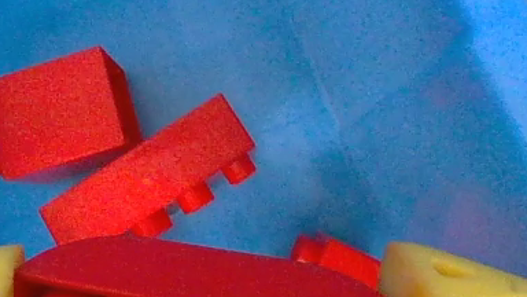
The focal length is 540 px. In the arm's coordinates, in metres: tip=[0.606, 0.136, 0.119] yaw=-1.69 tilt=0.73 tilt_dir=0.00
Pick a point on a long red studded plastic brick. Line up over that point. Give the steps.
Long red studded plastic brick: at (214, 294)
Spot straight below the gripper: (208, 278)
Gap right in the picture ≈ 0.004 m
Gap up in the picture ≈ 0.000 m
Picture right, in the arm's axes = (cos(yaw), sin(yaw)) = (cos(-1.69), sin(-1.69)) = (-0.119, -0.993)
Picture up, in the arm's axes = (-sin(yaw), cos(yaw)) = (0.993, -0.119)
Move = gap right × picture right + gap up × picture up = 0.004 × (-0.119, -0.993) + 0.000 × (0.993, -0.119) = (0.000, -0.004) m
Target = tip + move = (0.606, 0.136) + (0.000, -0.004) = (0.606, 0.132) m
Distance to move = √(0.000² + (-0.004)²) = 0.004 m
Lined up already (within 0.02 m)? 0.004 < 0.02, so yes
